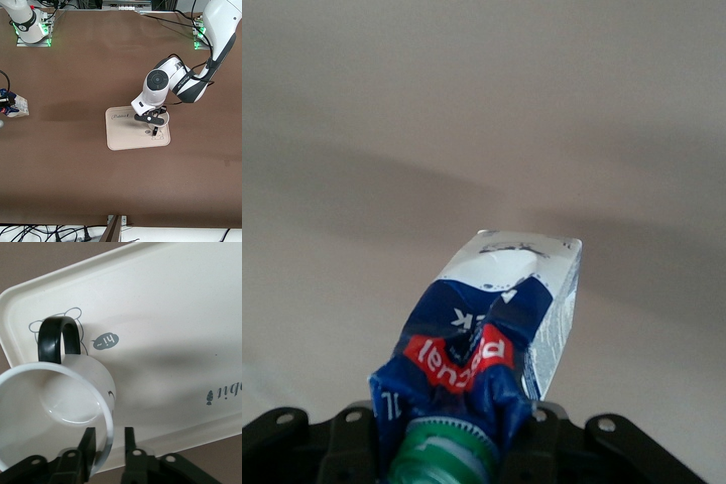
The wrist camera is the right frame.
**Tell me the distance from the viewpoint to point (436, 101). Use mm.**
Around 366 mm.

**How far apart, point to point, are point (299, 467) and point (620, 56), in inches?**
Roughly 13.7 in in a straight line.

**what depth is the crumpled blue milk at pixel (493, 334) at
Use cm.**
About 14.8 cm.

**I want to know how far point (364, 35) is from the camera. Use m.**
That's 0.350 m.

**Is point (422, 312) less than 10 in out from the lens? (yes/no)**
Yes

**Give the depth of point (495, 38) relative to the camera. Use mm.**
I'd say 332 mm.

